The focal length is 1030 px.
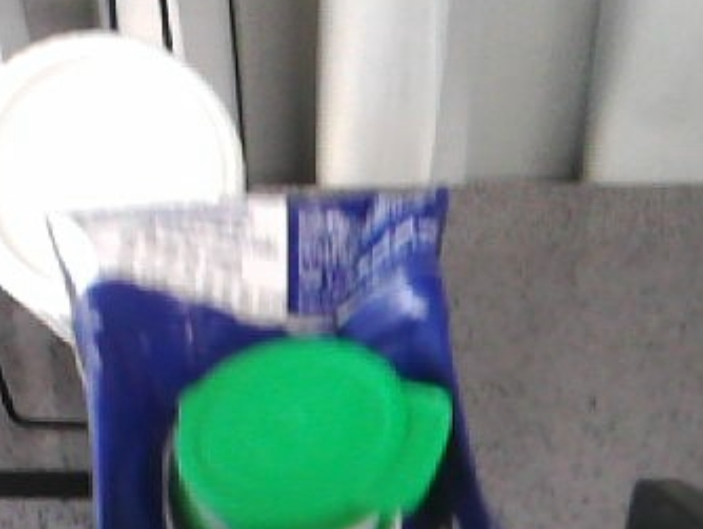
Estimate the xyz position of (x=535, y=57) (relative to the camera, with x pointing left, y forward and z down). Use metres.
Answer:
(-0.087, 0.504, -0.098)

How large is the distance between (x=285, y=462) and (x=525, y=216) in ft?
1.31

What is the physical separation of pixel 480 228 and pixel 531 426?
13.0cm

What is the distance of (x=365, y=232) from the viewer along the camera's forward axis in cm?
15.1

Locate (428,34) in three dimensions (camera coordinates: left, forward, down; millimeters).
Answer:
(-34, 471, -103)

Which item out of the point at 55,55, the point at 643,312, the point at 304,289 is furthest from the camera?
the point at 643,312

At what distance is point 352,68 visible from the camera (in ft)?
1.62

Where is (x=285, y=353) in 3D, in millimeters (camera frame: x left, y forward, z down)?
(9, 135, 12)

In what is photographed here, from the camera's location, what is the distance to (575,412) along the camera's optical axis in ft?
1.33

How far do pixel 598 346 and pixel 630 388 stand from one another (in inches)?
1.03

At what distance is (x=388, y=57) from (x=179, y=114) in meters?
0.24

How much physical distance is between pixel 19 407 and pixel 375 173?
22.1 cm

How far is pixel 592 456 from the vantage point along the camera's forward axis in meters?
0.39

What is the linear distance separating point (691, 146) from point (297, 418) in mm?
437

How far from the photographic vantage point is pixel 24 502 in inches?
14.24

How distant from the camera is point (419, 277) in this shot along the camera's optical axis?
143 mm

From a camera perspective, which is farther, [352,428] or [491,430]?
[491,430]

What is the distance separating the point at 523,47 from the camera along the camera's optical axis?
0.50m

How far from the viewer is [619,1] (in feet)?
1.63

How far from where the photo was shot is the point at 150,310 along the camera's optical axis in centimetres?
13.9

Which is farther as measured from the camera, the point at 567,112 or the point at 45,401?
the point at 567,112

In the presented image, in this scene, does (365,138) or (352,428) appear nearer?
(352,428)

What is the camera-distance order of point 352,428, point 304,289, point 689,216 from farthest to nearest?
point 689,216
point 304,289
point 352,428
